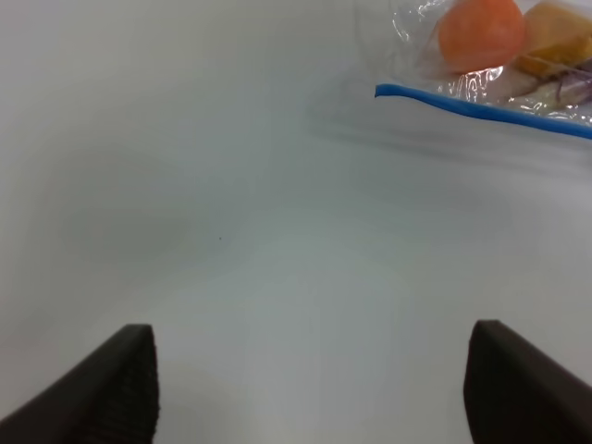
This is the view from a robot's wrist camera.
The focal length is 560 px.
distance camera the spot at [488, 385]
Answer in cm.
11.1

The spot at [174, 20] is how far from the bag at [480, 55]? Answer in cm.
30.2

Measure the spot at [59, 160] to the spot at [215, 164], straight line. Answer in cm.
13.1

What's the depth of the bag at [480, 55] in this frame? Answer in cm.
50.4

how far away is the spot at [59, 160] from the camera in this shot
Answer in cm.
48.4

